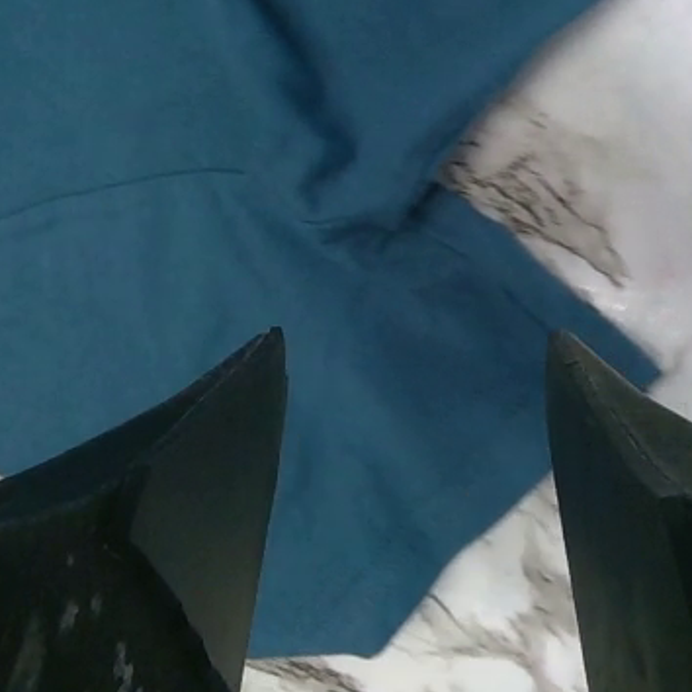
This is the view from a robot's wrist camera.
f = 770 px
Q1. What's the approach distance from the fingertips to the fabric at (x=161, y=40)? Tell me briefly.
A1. Around 7.2cm to go.

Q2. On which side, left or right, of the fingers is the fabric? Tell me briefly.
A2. I'd say left.

